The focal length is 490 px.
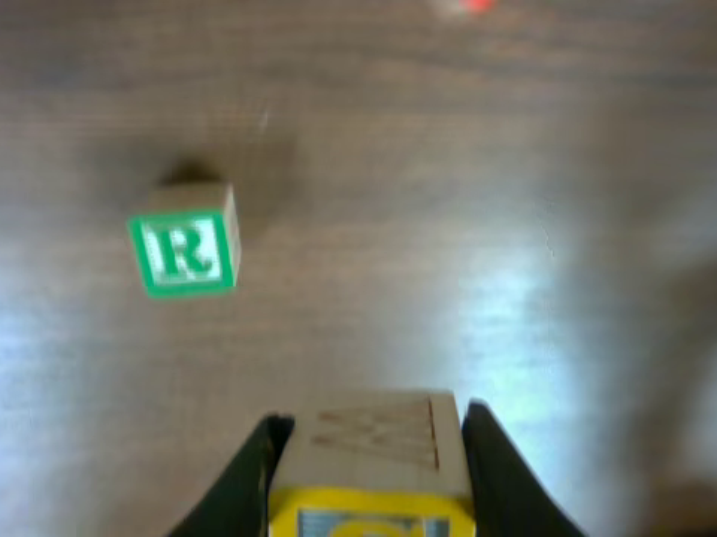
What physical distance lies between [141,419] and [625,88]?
270mm

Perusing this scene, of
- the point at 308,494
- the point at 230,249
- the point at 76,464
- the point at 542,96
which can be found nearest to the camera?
the point at 308,494

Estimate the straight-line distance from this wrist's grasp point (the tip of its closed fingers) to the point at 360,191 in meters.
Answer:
0.13

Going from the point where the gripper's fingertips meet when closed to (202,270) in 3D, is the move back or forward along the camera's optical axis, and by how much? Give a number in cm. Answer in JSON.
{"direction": "forward", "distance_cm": 8.1}

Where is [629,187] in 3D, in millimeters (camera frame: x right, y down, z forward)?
(126, -38, 223)

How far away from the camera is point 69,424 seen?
0.24 metres

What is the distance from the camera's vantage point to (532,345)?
0.26 m

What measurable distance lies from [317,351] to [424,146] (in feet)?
0.36

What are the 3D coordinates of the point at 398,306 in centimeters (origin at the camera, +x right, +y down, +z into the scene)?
(1.9, 1.8, 23.3)

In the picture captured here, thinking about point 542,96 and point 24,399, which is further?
point 24,399

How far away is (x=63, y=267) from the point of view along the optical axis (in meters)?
0.20

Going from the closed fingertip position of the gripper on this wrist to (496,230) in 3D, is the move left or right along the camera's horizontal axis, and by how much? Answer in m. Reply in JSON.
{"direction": "right", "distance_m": 0.064}

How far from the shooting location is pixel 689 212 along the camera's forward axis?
0.23 metres

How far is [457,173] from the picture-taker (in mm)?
209

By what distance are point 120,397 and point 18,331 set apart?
0.174 feet

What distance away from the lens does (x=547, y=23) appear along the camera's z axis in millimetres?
188

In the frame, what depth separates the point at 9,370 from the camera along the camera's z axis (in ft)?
0.72

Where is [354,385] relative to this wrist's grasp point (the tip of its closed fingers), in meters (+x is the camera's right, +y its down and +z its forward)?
(-0.002, 0.026, 0.154)

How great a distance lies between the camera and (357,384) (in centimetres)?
24.9

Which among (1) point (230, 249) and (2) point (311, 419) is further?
(1) point (230, 249)

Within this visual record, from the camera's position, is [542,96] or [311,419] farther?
[542,96]

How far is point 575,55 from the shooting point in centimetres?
19.5

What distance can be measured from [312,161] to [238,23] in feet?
0.19

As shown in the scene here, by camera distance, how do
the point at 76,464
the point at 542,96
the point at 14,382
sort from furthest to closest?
the point at 76,464 > the point at 14,382 > the point at 542,96

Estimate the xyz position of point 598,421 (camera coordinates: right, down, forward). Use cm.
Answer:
(14.3, 9.1, 28.6)

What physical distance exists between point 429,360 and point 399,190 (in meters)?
0.09
